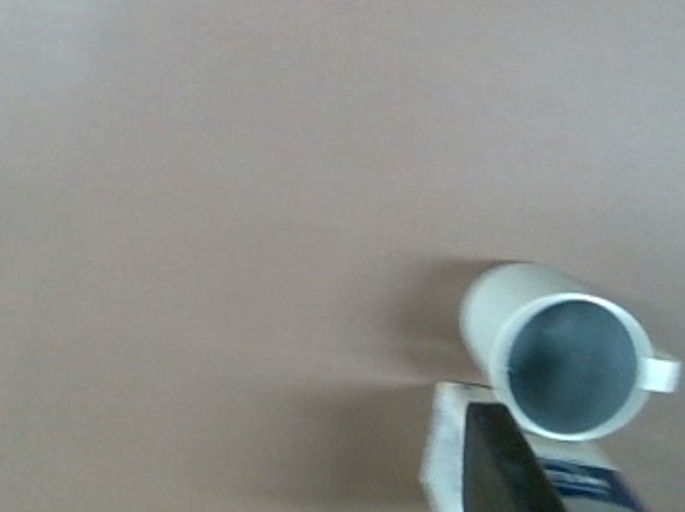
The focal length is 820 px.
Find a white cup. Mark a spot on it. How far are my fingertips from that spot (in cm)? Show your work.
Where the fingertips would meet: pixel (225, 446), depth ≈ 16.4 cm
White cup: pixel (580, 382), depth ≈ 49.1 cm
Forward = object depth - fingertip depth = 49.1 - 16.4 = 32.7 cm
Right of the fingertips ≈ 19.4 cm
Down from the fingertips ≈ 8.6 cm
Straight-line distance = √(forward² + right² + down²) = √(32.7² + 19.4² + 8.6²) = 39.0 cm
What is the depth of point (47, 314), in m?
0.54
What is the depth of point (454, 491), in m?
0.48
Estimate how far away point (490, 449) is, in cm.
13.1
